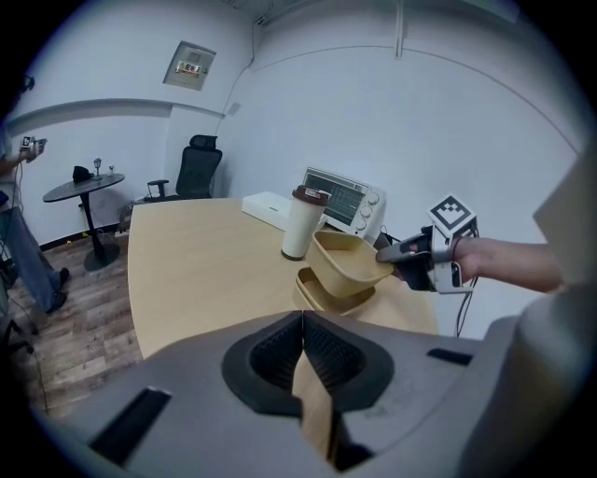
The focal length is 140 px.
If I drew a straight line from the spot at pixel (257, 157) to the spot at pixel (178, 175), how long would it be? In cm, please. Answer: approximately 110.6 centimeters
Please compare the spot at pixel (427, 192) and the spot at pixel (343, 263) and say which is nearer to the camera. Answer: the spot at pixel (343, 263)
Between the spot at pixel (281, 168) and the spot at pixel (284, 218), which is further from where the shot was taken? Answer: the spot at pixel (281, 168)
what's the real distance the spot at pixel (284, 218) to the spot at pixel (352, 141)
In cm, please. Answer: approximately 72.1 centimeters
Estimate how far the spot at pixel (343, 263) lies from the spot at pixel (427, 192) in the physical scene. In cm, please. Answer: approximately 75.8 centimeters
What's the z-distance of the spot at pixel (257, 157) from the camera? In cm, please. Answer: approximately 127.2 centimeters
